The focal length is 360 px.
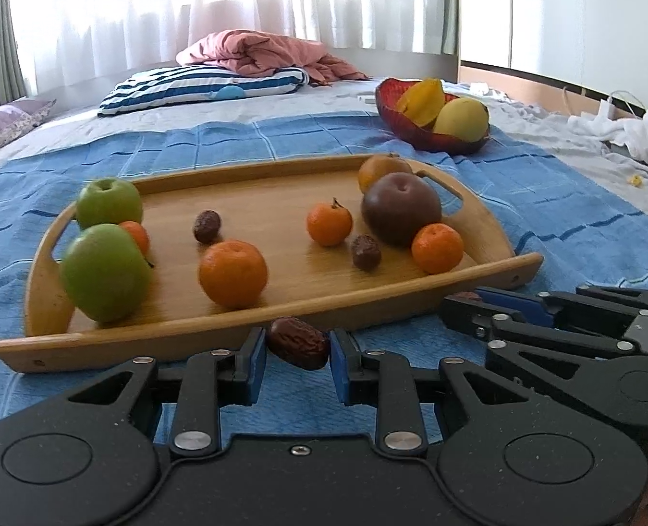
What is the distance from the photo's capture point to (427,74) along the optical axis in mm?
1725

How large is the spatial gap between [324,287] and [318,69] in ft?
4.683

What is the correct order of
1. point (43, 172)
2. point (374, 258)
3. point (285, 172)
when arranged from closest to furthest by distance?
point (374, 258) → point (285, 172) → point (43, 172)

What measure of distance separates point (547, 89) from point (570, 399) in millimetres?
1471

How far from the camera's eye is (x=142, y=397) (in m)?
0.076

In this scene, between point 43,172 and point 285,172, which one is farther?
point 43,172

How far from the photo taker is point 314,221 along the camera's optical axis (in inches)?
10.59

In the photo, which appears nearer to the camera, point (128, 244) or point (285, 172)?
point (128, 244)

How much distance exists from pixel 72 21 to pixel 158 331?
1798mm

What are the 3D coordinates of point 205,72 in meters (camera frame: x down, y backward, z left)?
(-0.631, -1.019, 0.383)

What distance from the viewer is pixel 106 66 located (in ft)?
4.089

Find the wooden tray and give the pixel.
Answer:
(254, 327)

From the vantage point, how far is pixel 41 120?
3.593 feet

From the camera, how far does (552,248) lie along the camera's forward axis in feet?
0.969

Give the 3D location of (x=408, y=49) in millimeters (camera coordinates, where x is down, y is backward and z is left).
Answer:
(-1125, -1623, -464)

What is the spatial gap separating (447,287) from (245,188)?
0.244m

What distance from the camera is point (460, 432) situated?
6.2cm

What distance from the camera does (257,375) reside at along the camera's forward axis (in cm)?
10.9
